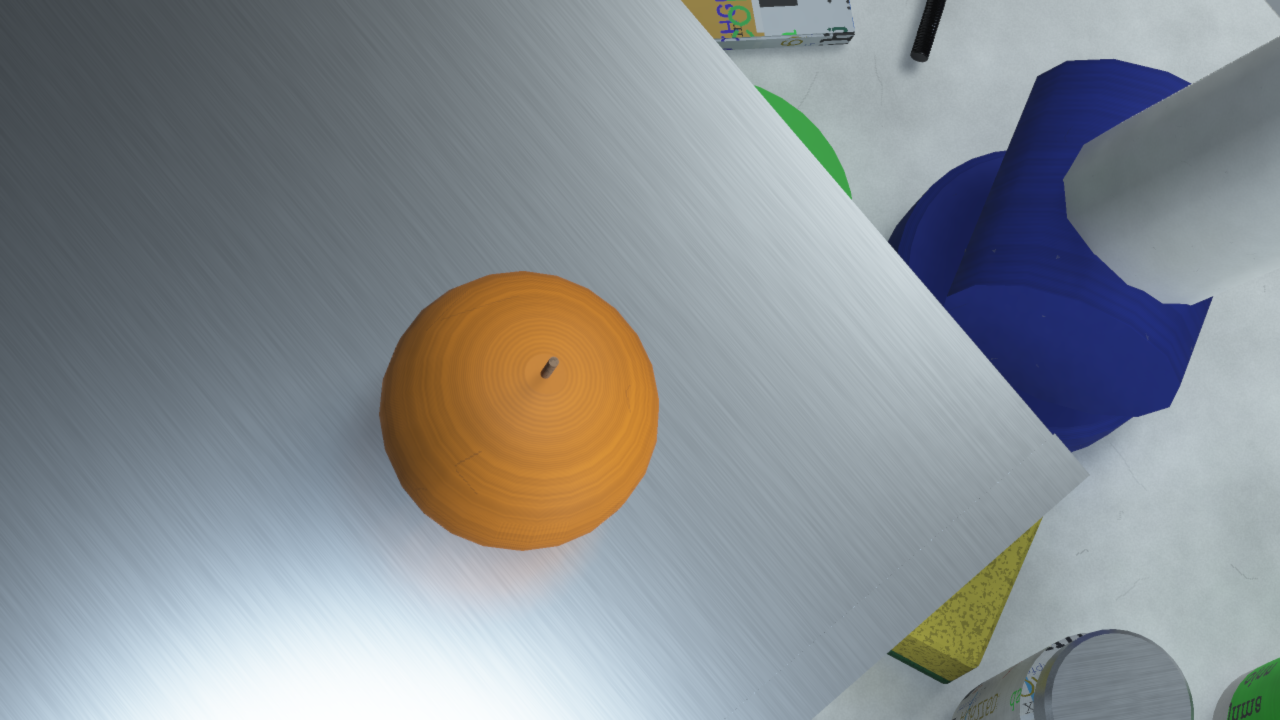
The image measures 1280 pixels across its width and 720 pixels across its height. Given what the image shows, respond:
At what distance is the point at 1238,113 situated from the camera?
0.936m

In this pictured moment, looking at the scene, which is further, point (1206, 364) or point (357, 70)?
point (1206, 364)

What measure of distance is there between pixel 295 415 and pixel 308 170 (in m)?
0.069

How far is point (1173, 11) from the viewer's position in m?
1.226

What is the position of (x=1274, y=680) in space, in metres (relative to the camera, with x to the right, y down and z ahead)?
(0.242, 0.122, 1.085)

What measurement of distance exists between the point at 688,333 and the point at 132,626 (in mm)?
170

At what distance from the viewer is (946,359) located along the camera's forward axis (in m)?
0.791

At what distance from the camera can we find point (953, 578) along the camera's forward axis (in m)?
0.771

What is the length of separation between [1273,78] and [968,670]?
0.912 feet

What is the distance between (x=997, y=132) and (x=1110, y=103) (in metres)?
0.140

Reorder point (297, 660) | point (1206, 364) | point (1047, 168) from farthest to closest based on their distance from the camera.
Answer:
point (1206, 364) > point (1047, 168) > point (297, 660)

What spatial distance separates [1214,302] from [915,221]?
0.481 ft

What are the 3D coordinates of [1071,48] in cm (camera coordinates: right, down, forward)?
(18.3, -13.2, 120.9)

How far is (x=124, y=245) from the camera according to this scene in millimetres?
746

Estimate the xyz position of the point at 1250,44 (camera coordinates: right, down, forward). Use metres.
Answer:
(0.264, -0.136, 1.231)

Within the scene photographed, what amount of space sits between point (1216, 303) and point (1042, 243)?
18.7 centimetres

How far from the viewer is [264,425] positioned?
2.428 feet

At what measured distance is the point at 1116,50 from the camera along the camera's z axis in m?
1.214

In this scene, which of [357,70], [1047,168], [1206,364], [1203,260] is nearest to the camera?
[357,70]

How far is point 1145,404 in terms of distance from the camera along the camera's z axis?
106.9 cm

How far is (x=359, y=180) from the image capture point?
0.766 meters
